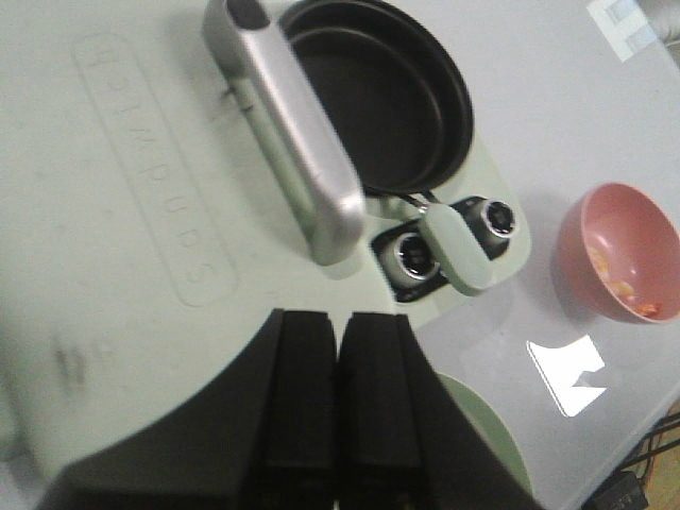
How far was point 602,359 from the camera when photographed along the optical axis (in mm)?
483

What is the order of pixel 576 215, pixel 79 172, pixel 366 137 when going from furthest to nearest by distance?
pixel 576 215 > pixel 366 137 > pixel 79 172

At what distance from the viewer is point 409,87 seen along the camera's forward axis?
42.8 cm

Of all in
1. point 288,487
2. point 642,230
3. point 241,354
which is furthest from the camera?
point 642,230

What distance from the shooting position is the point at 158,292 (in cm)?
21.8

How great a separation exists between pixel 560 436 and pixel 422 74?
31.5cm

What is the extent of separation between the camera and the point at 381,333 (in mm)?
103

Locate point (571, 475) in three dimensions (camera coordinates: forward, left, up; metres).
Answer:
(0.419, -0.183, -0.195)

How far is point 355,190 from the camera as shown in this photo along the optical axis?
21.3 centimetres

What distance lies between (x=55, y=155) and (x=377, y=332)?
7.35 inches

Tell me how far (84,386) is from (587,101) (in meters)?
0.63

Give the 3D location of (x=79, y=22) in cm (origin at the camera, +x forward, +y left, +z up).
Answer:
(25.0, 12.5, 9.9)

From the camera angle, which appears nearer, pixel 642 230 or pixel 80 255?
pixel 80 255

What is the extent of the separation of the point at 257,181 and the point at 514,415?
11.80 inches

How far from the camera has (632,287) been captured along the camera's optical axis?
1.670 feet

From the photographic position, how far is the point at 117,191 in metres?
0.23

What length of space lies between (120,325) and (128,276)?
0.79 inches

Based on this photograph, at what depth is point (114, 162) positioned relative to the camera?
23.2 centimetres

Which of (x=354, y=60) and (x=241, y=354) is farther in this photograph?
(x=354, y=60)

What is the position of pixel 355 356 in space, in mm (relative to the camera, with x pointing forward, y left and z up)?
(95, -3, -23)

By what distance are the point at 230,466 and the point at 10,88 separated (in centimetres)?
23.1

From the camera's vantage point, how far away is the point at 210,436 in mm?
71

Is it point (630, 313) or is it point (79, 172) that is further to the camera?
point (630, 313)
